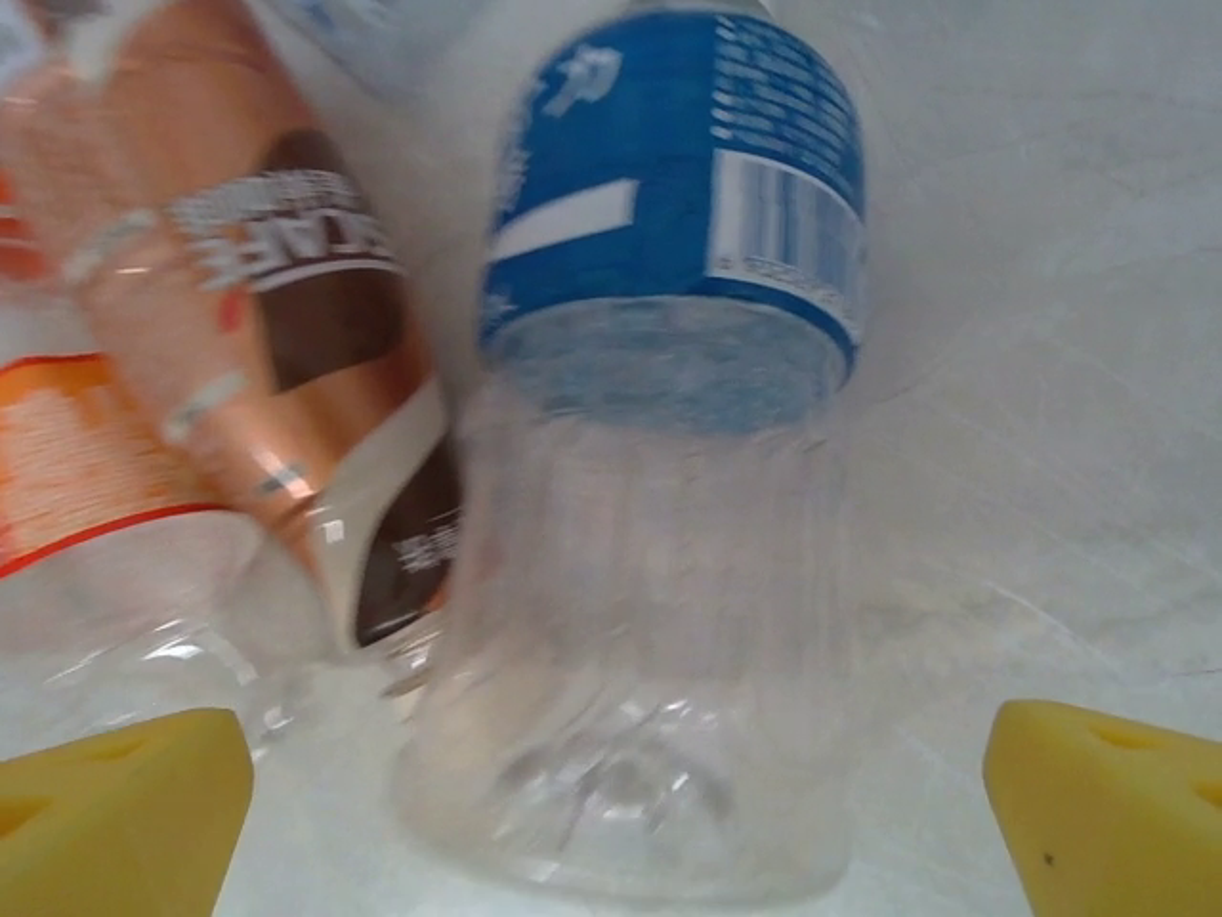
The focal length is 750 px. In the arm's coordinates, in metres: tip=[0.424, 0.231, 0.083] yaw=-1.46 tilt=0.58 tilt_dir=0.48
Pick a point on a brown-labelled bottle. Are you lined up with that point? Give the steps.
Brown-labelled bottle: pixel (287, 325)
Spot straight below the gripper: (686, 652)
Error right in the picture ≈ -0.061 m
Error up in the picture ≈ 0.061 m
Picture right, in the arm's axes = (cos(yaw), sin(yaw)) = (cos(-1.46), sin(-1.46)) = (0.111, -0.994)
Picture up, in the arm's axes = (-sin(yaw), cos(yaw)) = (0.994, 0.111)
Move = error right × picture right + error up × picture up = -0.061 × (0.111, -0.994) + 0.061 × (0.994, 0.111) = (0.054, 0.067) m
Target = tip + move = (0.424, 0.231) + (0.054, 0.067) = (0.478, 0.298) m
Distance to move = √(0.054² + 0.067²) = 0.086 m
Lined up (within 0.02 m)? 0.086 ≥ 0.02, so no
